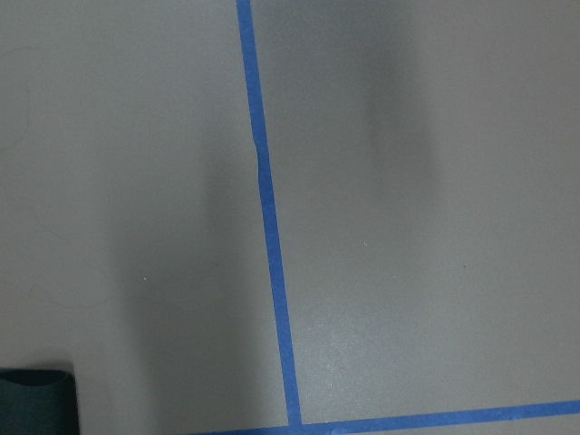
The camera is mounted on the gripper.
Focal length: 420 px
<question>Determine whether point 507,245 is located at a distance greater than 60 cm from the camera. Write 1 for yes and 0 for no.</question>
<answer>0</answer>
<question>distance camera point 556,84
Measure in centimeters. Reply in plain English.</question>
<answer>It's roughly 28.7 cm from the lens.</answer>
<question>What distance is point 1,353 from the camera at, in centimeters? Reply in plain English.</question>
<answer>32.4 cm or so.</answer>
<question>Let me check the distance from point 507,245 to point 458,321. Measure in centimeters. Reply in plain English.</question>
<answer>6.4 cm</answer>
<question>Give me the depth of point 547,236. Measure in centimeters. Reply in plain English.</question>
<answer>It's 29.4 cm away.</answer>
